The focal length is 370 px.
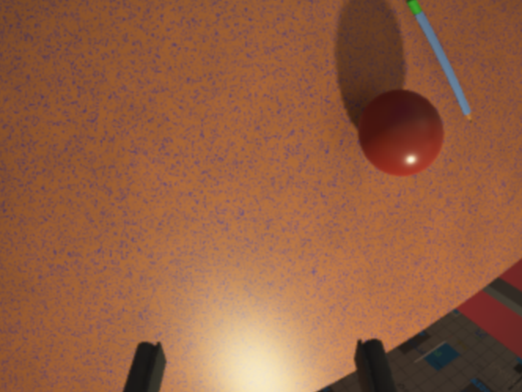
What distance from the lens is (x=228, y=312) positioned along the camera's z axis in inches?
12.06

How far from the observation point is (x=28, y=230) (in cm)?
23.1

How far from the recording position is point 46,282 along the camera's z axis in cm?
24.5

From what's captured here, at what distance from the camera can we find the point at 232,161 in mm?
267

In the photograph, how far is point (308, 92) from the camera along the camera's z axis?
270 millimetres

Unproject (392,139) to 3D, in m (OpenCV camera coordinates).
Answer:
(0.089, -0.039, 0.241)

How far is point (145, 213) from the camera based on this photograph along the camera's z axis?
0.843 feet

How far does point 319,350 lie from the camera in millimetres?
359

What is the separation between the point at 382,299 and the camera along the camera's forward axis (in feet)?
1.201

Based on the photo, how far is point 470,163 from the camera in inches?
13.85
